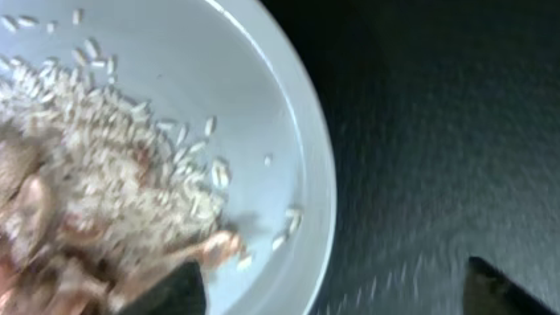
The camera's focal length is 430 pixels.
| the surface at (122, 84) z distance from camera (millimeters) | 162 |
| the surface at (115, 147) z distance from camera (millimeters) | 162 |
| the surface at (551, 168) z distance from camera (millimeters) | 146 |
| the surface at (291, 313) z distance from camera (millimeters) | 157 |
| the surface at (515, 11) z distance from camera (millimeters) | 139 |
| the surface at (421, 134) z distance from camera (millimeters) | 153 |
